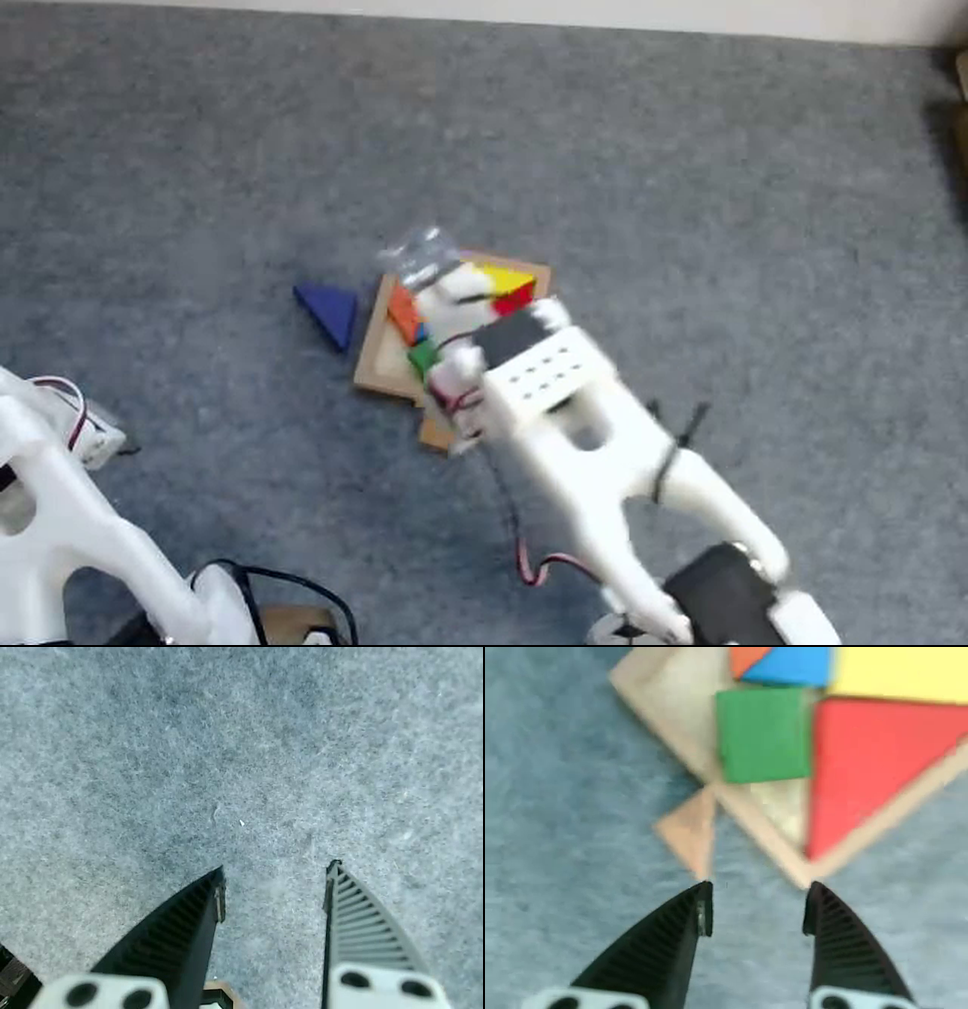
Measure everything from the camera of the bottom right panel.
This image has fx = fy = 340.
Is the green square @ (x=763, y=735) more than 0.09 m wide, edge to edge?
No.
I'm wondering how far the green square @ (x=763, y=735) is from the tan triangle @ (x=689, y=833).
Estimated: 0.053 m.
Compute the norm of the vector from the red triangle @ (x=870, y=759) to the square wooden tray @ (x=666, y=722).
Approximately 0.084 m.
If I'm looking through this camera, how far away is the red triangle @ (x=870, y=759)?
Close to 0.138 m.
